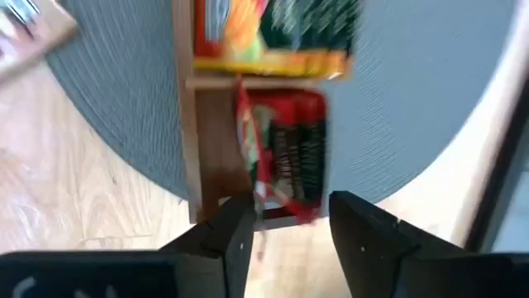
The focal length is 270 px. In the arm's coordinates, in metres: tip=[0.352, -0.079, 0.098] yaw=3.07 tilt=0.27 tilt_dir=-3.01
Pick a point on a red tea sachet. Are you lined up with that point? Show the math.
Red tea sachet: at (284, 153)
Going straight down, the gripper lands at: (271, 171)
Gap right in the image ≈ 0.006 m
Gap up in the image ≈ 0.009 m
Image right, in the arm's axes = (cos(yaw), sin(yaw)) = (cos(3.07), sin(3.07)) = (-0.997, 0.072)
Image up, in the arm's axes = (-sin(yaw), cos(yaw)) = (-0.072, -0.997)
Move = gap right · image right + gap up · image up = 0.006 · (-0.997, 0.072) + 0.009 · (-0.072, -0.997) = (-0.007, -0.009) m
Target = tip + move = (0.352, -0.079) + (-0.007, -0.009) = (0.345, -0.088) m
Distance to move = √((-0.007)² + (-0.009)²) = 0.011 m
Lined up (within 0.02 m)? 0.011 < 0.02, so yes
